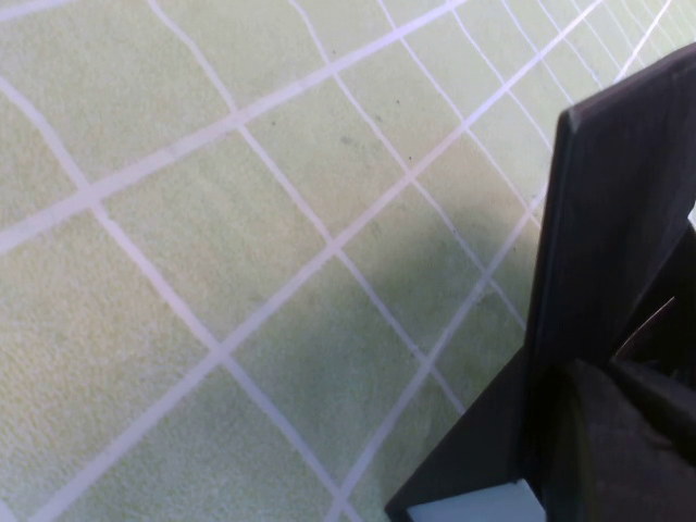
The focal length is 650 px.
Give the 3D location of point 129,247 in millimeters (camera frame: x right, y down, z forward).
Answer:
(-42, -4, 130)

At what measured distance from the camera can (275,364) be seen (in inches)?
5.55

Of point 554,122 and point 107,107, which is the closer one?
point 107,107

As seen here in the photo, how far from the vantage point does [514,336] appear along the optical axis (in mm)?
204

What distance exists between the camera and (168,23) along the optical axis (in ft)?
0.525

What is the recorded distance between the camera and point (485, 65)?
10.47 inches

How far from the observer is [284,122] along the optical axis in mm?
174

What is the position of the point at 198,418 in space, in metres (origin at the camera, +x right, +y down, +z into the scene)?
(-0.028, 0.028, 0.125)

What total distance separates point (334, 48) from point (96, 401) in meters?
0.133

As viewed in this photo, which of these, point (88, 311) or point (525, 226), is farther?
point (525, 226)

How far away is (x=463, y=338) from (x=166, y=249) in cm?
9.0

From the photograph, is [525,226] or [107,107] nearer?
[107,107]

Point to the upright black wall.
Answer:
(619, 218)

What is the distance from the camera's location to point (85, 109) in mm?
136

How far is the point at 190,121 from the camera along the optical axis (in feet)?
0.502

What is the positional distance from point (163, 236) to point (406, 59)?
0.417ft

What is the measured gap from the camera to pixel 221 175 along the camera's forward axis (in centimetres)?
15.3

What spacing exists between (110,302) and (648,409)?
9.2 centimetres
